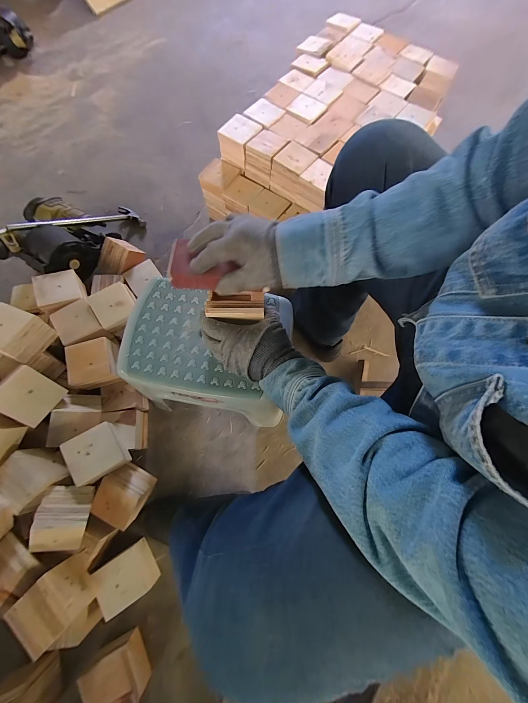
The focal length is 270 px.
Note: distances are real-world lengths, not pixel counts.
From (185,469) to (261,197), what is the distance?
0.80 meters

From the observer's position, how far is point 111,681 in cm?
56.8

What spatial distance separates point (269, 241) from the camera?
33.6 cm

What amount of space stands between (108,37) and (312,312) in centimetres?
176.0

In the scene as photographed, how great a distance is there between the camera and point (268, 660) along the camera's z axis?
0.19 m

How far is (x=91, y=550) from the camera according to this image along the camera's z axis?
595 millimetres

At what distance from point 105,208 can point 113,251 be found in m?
0.34

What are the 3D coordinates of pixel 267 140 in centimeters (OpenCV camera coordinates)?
(1.1, -59.4, 75.8)

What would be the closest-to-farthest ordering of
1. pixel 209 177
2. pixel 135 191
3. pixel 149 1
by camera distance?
pixel 209 177 < pixel 135 191 < pixel 149 1

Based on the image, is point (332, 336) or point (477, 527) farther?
point (332, 336)

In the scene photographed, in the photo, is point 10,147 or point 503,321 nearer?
point 503,321

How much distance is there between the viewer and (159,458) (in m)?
0.72

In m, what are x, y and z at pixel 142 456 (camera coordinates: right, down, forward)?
(-0.325, 0.282, 0.724)

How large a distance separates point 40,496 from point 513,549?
74.7cm

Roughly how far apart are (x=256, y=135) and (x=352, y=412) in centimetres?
83.9

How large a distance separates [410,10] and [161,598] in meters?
2.83

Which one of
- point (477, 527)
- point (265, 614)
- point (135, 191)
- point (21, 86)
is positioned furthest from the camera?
point (21, 86)

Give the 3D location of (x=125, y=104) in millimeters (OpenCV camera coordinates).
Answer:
(-582, -1041, 1135)

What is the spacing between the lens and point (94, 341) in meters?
0.65

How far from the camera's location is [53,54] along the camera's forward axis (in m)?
1.25

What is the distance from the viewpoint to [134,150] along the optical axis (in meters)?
1.04

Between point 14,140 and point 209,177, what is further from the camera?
point 14,140

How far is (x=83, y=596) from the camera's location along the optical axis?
533 mm
